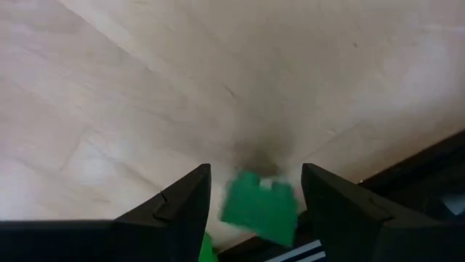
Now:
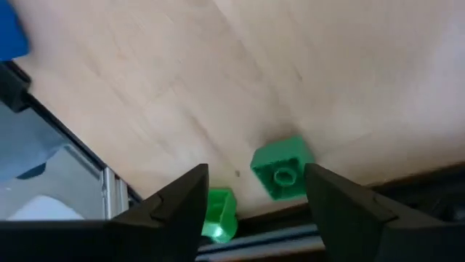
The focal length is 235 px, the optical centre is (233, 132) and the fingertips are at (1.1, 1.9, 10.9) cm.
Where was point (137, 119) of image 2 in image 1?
[59, 181]
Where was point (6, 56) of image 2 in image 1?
out of view
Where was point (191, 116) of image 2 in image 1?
[123, 164]
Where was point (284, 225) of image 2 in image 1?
[270, 254]
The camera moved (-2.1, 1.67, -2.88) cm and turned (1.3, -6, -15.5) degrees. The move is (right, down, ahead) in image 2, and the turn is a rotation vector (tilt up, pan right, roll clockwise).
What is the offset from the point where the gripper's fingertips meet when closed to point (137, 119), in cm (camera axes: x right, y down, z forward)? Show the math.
Same point in image 1: (59, 181)
Lens distortion: small
With the camera's turn undone = (59, 181) rotated by (-1.3, 6, 15.5) degrees = (87, 141)
Parallax in x = 87 - 137 = -50 px
Pixels from centre = 87 - 233 = -146 px
Depth = (focal length * move right - pixels from centre * move ahead) / parallax = (235 * (-2.1) - (-146) * (-2.88)) / (-50) = (-493.5 - 420.48) / (-50) = -913.98 / (-50) = 18.3 cm
Right of the camera = (x - centre x) * depth / focal length = (137 - 233) * 18.3 / 235 = -7.5 cm
Down from the camera = (y - centre y) * depth / focal length = (119 - 132) * 18.3 / 235 = -1.0 cm
Offset = (right, down, depth) - fingertips = (-7.5, -1.0, 18.3) - (1.1, 1.9, 10.9) = (-8.6, -2.9, 7.4) cm
Between the fingers? no
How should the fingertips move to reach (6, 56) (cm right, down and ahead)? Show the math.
Same point in image 1: out of view, so can't triangulate
Depth by eye: about 16.2 cm
Right of the camera: about -15.8 cm
Down from the camera: about -5.3 cm
Offset = (right, down, depth) - fingertips = (-15.8, -5.3, 16.2) - (1.1, 1.9, 10.9) = (-16.9, -7.2, 5.3) cm
Between the fingers? no
